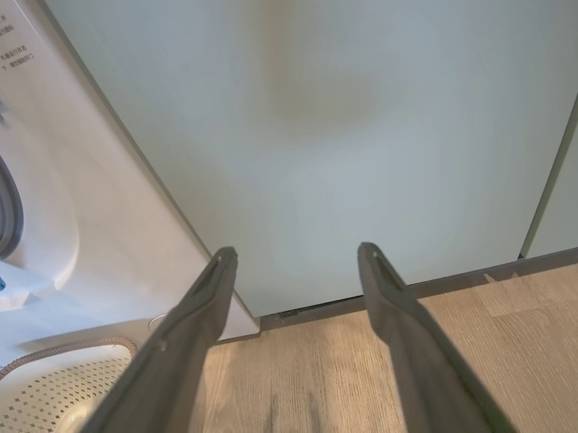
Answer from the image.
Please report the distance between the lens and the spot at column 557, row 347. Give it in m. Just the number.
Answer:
0.399
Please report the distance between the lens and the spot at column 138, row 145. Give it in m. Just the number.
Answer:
0.270
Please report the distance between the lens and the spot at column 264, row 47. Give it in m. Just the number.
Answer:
0.223
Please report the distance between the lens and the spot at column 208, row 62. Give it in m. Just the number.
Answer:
0.227
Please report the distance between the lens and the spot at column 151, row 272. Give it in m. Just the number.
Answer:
0.388
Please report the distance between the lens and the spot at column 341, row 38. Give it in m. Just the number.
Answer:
0.221
